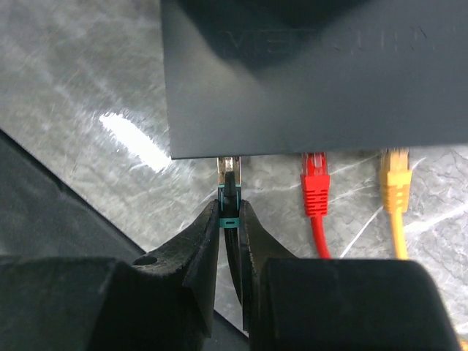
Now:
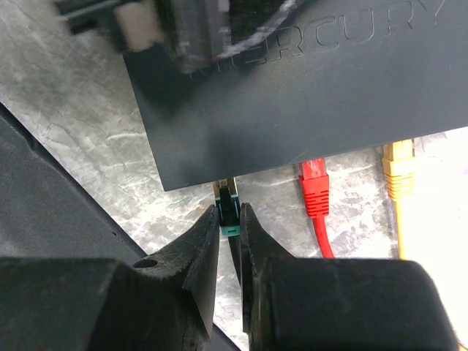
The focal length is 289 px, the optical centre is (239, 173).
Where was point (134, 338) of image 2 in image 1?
on the gripper
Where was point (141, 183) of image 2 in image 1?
[166, 208]
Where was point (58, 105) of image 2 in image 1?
[83, 146]
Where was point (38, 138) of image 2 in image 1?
[65, 180]
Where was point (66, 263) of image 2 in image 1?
on the gripper
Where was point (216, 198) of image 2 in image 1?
moved
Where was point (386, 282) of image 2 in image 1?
on the gripper
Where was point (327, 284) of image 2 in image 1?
on the gripper
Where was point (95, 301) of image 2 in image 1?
on the gripper
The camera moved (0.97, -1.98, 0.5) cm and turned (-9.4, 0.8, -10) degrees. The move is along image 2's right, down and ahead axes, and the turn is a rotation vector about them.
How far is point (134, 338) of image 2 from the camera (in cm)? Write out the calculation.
In image 1: it moves with the camera, so can't triangulate
Depth ≈ 4.2 cm
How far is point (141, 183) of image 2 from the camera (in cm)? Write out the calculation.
In image 1: (166, 208)
Lens distortion: small
With the camera's turn undone = (166, 208) rotated by (9.4, -0.8, 10) degrees = (161, 147)
Parallax in y = 147 - 183 = -36 px
Pixels from centre = 147 - 173 = -26 px
Depth = (focal length × move down - pixels from centre × move ahead) / parallax = (289 × (-1.98) - (-26) × 0.5) / (-36) = (-572.22 - (-13)) / (-36) = -559.22 / (-36) = 15.5 cm
